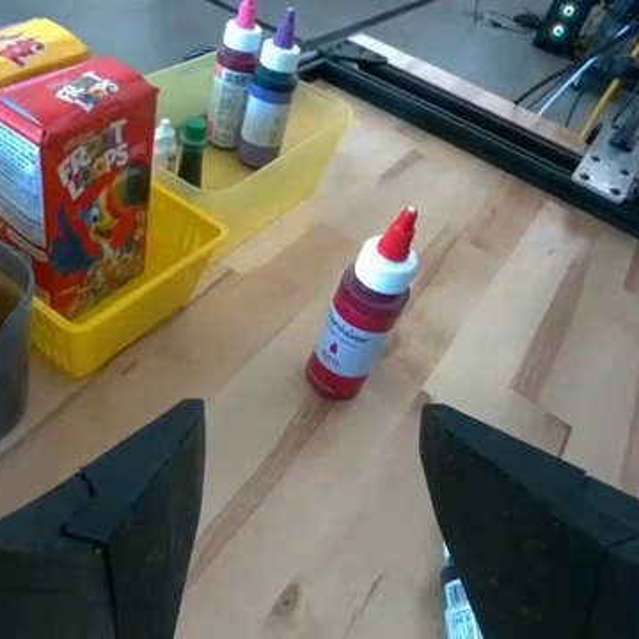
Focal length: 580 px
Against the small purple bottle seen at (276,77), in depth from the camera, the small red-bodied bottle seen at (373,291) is closer.
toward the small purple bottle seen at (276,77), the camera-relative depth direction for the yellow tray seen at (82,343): farther
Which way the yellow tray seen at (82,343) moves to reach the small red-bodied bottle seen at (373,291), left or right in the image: right.
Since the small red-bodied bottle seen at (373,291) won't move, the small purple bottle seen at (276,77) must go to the right in the image to meet it.
